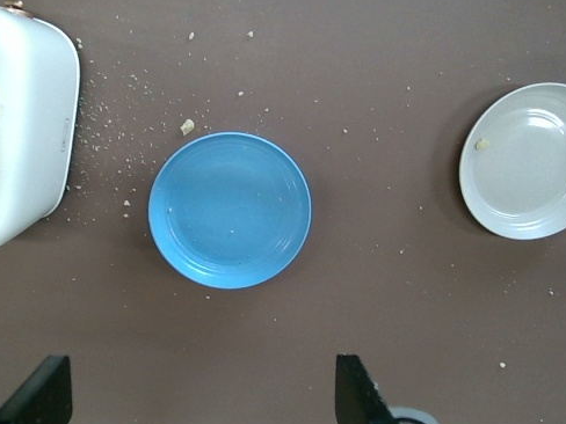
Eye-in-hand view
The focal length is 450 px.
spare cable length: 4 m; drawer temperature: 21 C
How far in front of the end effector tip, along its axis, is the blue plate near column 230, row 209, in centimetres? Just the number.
40.9
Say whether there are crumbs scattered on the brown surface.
Yes
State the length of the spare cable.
4 m
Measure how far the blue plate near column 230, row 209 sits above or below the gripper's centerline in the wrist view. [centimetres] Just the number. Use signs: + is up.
+0.9
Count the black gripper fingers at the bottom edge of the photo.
Two
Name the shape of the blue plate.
Round
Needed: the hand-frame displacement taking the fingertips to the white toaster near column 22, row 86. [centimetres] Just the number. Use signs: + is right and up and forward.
(-16.8, +13.5, +22.6)
